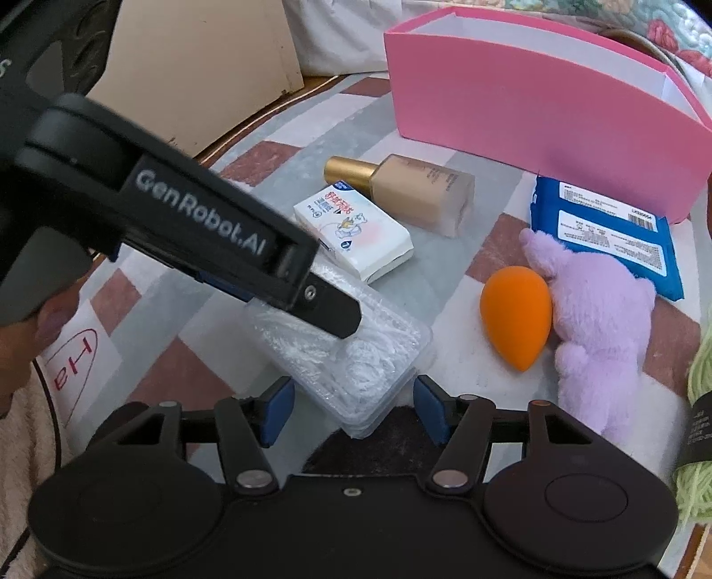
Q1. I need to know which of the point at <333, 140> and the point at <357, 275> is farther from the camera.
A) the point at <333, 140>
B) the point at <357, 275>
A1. A)

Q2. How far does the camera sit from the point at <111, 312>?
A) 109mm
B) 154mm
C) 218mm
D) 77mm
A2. C)

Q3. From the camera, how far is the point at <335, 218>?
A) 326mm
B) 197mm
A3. B)

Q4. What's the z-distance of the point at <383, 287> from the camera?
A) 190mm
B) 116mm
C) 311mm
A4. A)

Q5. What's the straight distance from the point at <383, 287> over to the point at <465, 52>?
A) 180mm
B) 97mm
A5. A)

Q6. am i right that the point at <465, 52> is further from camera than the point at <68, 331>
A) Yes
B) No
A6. B)

